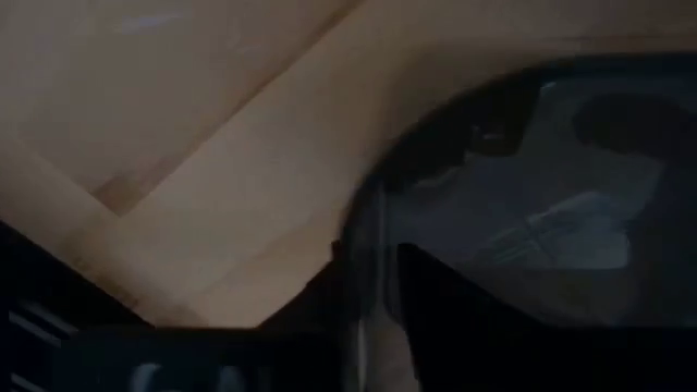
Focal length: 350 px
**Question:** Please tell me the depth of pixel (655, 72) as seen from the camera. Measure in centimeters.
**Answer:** 10.9 centimeters

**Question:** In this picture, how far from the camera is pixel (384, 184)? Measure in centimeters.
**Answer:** 12.9 centimeters

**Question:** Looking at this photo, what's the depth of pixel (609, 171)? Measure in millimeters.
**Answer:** 122 millimeters

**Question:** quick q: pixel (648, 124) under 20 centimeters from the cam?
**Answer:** Yes

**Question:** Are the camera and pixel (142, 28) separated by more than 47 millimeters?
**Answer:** Yes

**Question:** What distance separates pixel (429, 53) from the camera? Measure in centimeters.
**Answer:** 11.3 centimeters

